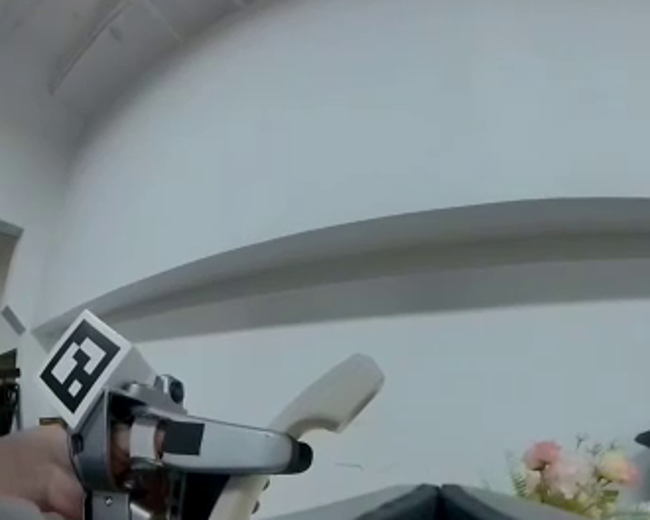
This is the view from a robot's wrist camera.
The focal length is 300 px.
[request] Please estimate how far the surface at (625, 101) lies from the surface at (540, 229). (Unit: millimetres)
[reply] I'd say 389 mm.
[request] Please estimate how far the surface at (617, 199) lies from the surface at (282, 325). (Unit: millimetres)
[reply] I'd say 862 mm.
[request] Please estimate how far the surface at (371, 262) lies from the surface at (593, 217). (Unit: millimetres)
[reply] I'd say 542 mm.
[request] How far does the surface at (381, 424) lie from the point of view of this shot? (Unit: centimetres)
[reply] It's 61.3 cm away.
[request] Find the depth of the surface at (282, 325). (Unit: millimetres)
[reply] Depth: 857 mm.
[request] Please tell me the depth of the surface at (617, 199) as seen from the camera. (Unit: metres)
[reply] Its depth is about 0.391 m.
